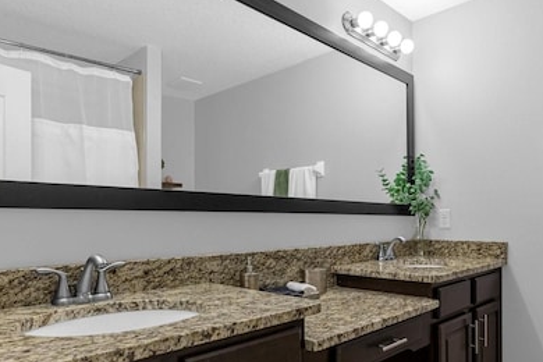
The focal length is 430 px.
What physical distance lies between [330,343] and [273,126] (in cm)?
103

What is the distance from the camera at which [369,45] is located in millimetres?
2439

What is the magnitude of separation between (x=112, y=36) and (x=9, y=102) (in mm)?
377

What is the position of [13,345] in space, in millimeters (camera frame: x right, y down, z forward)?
(-470, 305, 799)

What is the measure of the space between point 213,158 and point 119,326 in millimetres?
714

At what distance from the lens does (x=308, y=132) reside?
81.8 inches

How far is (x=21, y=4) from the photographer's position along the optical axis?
128cm

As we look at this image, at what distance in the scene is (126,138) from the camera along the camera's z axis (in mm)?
1419

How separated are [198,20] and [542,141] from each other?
1.85 metres

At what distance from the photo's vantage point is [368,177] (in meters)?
2.40

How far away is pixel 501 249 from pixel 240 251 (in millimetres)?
1557

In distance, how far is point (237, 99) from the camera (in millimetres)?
1764

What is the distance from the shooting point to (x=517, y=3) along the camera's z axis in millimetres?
2396

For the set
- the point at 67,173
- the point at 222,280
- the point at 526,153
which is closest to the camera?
the point at 67,173

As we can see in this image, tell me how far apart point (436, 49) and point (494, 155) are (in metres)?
0.79

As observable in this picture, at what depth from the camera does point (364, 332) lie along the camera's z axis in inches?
50.9

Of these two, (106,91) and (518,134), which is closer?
(106,91)

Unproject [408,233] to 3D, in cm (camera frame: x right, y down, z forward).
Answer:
(87, 33, 260)

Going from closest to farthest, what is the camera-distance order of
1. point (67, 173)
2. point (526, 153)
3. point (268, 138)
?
point (67, 173), point (268, 138), point (526, 153)

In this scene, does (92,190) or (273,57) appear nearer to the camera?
(92,190)

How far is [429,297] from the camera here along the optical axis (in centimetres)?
169

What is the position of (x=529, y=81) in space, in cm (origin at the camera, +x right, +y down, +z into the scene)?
(142, -54, 230)

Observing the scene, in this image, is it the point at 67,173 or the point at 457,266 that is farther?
the point at 457,266
